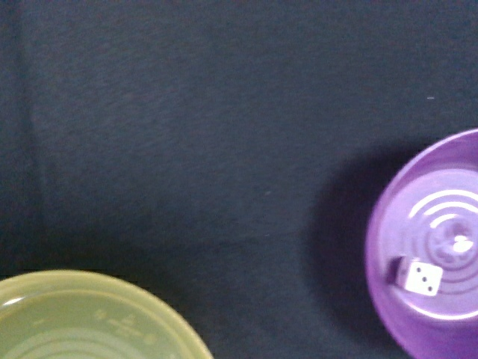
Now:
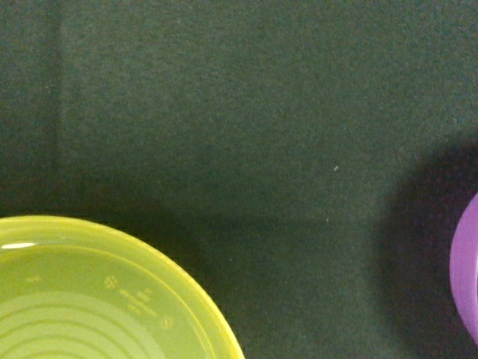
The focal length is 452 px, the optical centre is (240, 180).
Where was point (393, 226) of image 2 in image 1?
[319, 232]
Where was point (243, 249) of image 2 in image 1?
[203, 269]
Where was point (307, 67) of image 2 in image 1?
[231, 117]
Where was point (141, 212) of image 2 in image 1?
[117, 253]
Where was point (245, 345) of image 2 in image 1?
[217, 347]
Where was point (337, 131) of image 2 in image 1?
[263, 163]
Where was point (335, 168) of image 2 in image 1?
[268, 193]
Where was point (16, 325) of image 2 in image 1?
out of view
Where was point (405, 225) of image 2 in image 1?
[328, 229]
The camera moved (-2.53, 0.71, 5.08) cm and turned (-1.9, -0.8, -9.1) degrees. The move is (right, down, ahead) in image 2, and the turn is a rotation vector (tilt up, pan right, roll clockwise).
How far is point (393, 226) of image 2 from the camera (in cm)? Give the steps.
Same point in image 1: (319, 232)
Lens distortion: small
With the camera's turn undone = (319, 232) rotated by (1.9, 0.8, 9.1) degrees = (317, 229)
Parallax in x = 317 − 393 = -76 px
Pixels from centre = 317 − 240 = 77 px
Depth = (focal length × move right − pixels from centre × move ahead) ÷ parallax = (452 × (-2.53) − 77 × 5.08) ÷ (-76) = (-1143.56 − 391.16) ÷ (-76) = -1534.72 ÷ (-76) = 20.2 cm
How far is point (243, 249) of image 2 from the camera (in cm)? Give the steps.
Same point in image 1: (203, 269)
Lens distortion: small
With the camera's turn undone = (203, 269) rotated by (1.9, 0.8, 9.1) degrees = (197, 247)
Parallax in x = 197 − 243 = -46 px
Pixels from centre = 197 − 240 = -43 px
Depth = (focal length × move right − pixels from centre × move ahead) ÷ parallax = (452 × (-2.53) − (-43) × 5.08) ÷ (-46) = (-1143.56 − (-218.44)) ÷ (-46) = -925.12 ÷ (-46) = 20.1 cm
